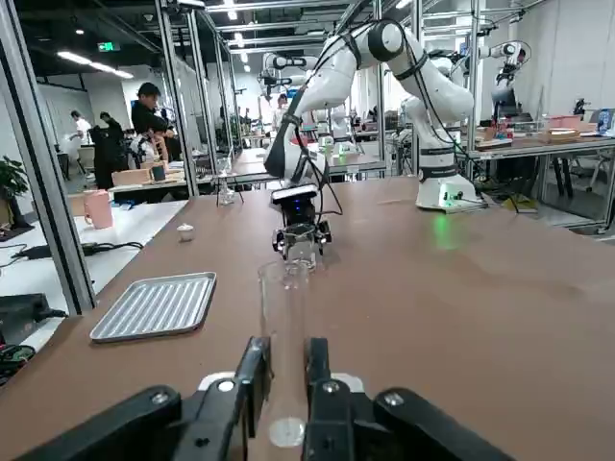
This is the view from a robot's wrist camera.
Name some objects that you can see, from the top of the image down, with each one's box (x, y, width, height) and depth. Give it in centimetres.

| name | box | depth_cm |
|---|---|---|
| cardboard box | [548, 115, 33, 15] | 295.4 |
| cardboard box | [541, 129, 39, 14] | 283.6 |
| cardboard box | [111, 169, 39, 17] | 261.9 |
| pink mug | [84, 190, 29, 40] | 148.6 |
| silver metal tray | [90, 273, 126, 69] | 75.3 |

